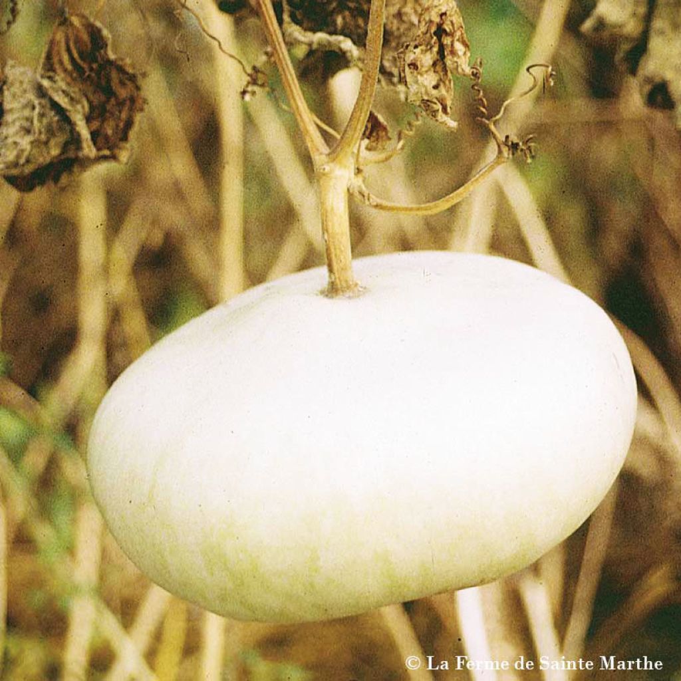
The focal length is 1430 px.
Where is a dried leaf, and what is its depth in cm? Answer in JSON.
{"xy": [376, 133], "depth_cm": 49.0}
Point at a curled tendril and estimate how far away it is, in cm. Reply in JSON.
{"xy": [479, 90], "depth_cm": 43.4}
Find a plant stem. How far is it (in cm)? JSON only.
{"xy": [435, 203], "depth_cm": 45.3}
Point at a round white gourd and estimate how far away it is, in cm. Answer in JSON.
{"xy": [366, 435], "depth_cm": 40.1}
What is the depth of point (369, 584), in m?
0.41
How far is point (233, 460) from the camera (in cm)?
41.1
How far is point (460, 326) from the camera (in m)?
0.43
